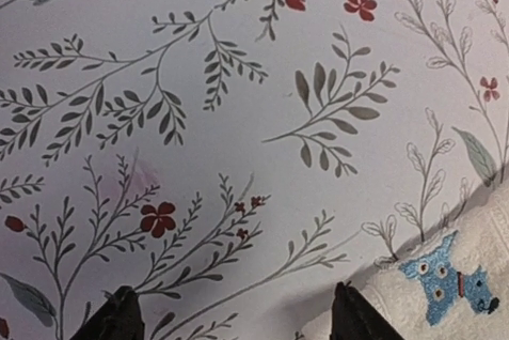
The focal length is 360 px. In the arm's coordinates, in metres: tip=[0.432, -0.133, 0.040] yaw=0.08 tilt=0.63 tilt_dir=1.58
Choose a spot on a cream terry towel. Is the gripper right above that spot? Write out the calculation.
Cream terry towel: at (484, 299)
Spot straight below the gripper: (232, 273)
Gap right in the image ≈ 0.108 m
Gap up in the image ≈ -0.020 m
Image right, in the arm's axes = (cos(yaw), sin(yaw)) = (cos(0.08), sin(0.08)) = (0.997, 0.080)
Image up, in the arm's axes = (-sin(yaw), cos(yaw)) = (-0.080, 0.997)
Move = gap right × image right + gap up × image up = 0.108 × (0.997, 0.080) + (-0.020) × (-0.080, 0.997) = (0.109, -0.011) m
Target = tip + move = (0.432, -0.133) + (0.109, -0.011) = (0.541, -0.144) m
Length of the move = √(0.109² + (-0.011)²) = 0.110 m
Lined up (within 0.02 m)? 0.110 ≥ 0.02, so no
